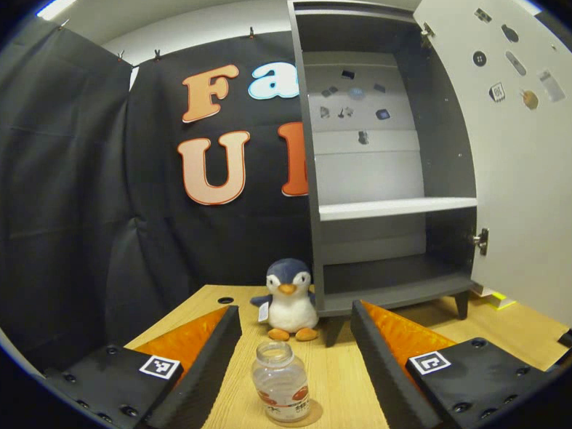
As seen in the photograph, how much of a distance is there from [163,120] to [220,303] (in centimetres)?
94.7

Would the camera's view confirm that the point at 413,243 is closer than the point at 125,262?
Yes

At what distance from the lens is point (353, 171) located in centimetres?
65.8

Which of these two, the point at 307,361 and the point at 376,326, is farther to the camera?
the point at 307,361

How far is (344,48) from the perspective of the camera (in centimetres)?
59.2

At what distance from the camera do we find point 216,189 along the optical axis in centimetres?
89.7

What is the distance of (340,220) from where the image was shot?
65.7 cm

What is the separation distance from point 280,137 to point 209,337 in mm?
850

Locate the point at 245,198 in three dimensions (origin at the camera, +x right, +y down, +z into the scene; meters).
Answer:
(-0.157, -0.070, 0.879)

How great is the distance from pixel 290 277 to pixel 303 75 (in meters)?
0.46

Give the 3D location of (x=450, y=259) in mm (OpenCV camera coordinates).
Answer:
(431, 141, 491)

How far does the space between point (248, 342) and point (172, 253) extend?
0.65 m

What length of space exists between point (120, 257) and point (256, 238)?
23.86 inches

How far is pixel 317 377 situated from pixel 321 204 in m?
0.52

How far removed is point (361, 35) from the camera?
476 mm

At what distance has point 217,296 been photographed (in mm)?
790

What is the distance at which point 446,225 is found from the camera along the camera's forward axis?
20.04 inches

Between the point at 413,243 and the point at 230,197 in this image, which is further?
the point at 230,197

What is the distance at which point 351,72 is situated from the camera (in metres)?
0.63

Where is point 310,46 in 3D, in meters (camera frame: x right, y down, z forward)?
(0.080, -0.638, 0.585)

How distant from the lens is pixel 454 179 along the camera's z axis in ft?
1.49

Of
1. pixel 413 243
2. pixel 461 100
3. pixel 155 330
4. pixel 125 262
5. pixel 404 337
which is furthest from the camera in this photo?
pixel 125 262

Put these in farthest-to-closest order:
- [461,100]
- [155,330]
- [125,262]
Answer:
1. [125,262]
2. [155,330]
3. [461,100]
